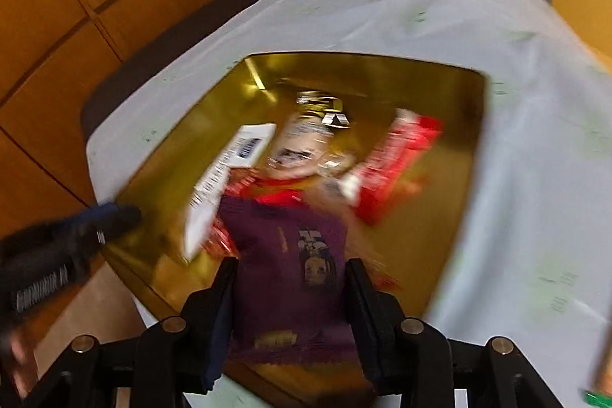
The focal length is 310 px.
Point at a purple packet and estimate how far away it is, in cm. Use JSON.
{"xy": [287, 290], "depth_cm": 9.5}
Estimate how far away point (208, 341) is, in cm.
7.1
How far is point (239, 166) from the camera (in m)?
0.29
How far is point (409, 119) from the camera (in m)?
0.23
